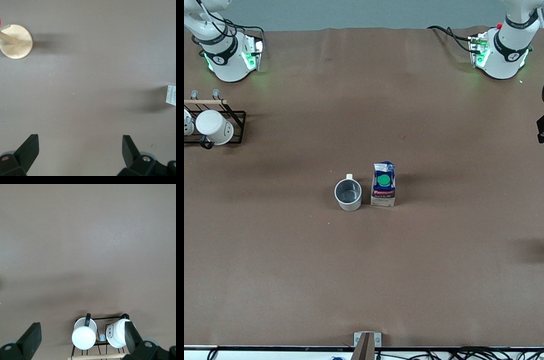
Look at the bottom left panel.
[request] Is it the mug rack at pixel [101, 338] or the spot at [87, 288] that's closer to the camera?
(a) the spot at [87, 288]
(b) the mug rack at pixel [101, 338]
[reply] (b) the mug rack at pixel [101, 338]
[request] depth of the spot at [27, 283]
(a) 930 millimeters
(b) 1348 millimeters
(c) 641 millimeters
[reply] (c) 641 millimeters
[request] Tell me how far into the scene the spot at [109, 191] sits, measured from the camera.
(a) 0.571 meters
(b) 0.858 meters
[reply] (a) 0.571 meters
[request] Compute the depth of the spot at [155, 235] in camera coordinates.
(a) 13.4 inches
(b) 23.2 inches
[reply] (b) 23.2 inches
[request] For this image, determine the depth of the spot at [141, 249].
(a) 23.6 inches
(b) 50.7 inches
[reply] (a) 23.6 inches
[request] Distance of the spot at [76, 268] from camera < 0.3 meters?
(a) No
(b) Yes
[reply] (a) No
